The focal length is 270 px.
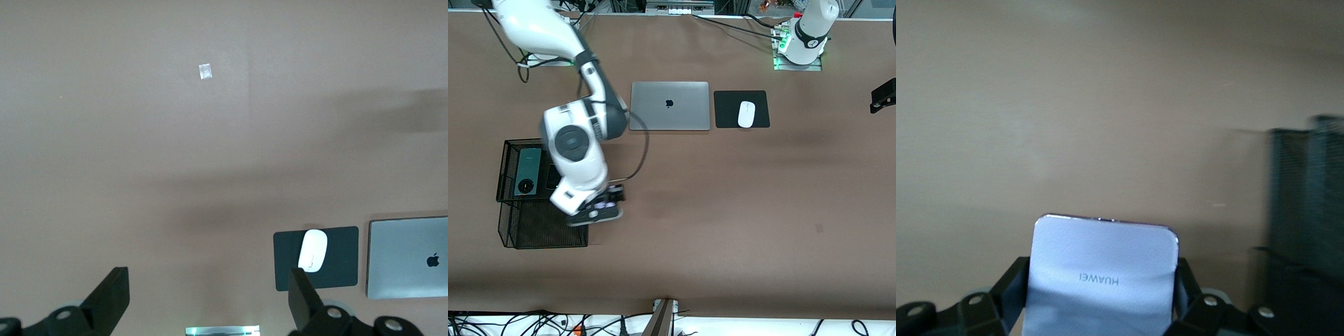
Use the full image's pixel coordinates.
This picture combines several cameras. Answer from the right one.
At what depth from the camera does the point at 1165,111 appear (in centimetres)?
30.3

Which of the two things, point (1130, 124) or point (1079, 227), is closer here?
point (1079, 227)

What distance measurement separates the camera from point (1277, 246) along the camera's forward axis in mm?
278

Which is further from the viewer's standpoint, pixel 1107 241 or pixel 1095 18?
pixel 1095 18

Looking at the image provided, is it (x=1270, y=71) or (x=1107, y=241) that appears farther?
(x=1270, y=71)

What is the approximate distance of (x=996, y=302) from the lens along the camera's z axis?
0.376ft

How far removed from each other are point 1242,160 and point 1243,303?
159 mm

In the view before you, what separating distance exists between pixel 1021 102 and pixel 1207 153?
0.696 ft

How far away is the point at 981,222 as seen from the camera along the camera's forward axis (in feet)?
0.934

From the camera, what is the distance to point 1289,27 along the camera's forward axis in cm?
31.7

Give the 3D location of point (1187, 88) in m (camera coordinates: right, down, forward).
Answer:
(0.074, -0.091, 0.306)

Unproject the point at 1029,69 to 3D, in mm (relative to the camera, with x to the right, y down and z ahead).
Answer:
(-101, -109, 295)

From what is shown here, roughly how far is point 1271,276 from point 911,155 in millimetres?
398

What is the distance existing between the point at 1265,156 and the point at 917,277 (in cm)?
39.7

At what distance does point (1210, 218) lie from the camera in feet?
0.983

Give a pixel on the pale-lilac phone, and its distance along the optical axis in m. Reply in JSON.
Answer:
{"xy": [1101, 273], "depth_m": 0.136}

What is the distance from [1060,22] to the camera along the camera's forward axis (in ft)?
0.983

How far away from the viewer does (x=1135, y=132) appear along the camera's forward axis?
299 millimetres
